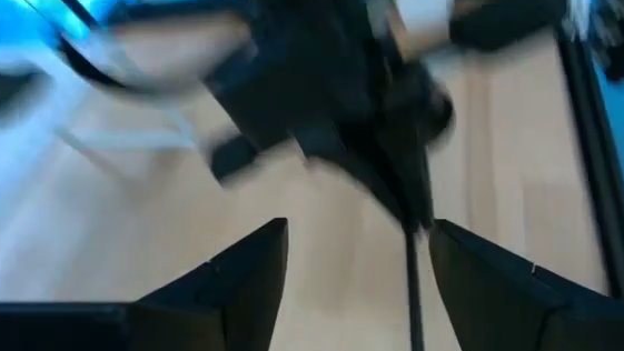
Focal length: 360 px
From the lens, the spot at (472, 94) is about 38.4 cm away.
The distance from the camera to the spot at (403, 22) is 46.8 cm.
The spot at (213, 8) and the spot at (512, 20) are 59.1 cm apart.
